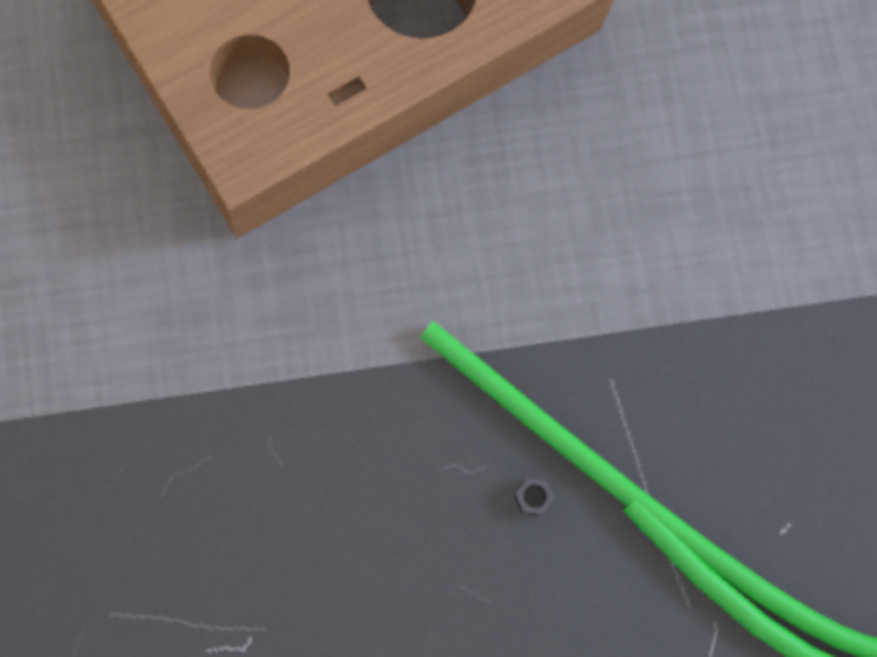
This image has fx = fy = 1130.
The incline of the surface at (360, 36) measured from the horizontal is 0°.
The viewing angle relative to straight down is 14°.
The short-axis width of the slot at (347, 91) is 0.5 centimetres.
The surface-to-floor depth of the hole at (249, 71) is 1.4 centimetres.
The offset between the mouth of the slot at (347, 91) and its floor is 0.5 centimetres.
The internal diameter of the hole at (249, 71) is 2.3 centimetres.
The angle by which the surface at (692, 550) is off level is 3°.
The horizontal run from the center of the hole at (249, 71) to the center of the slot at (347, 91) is 2.8 centimetres.
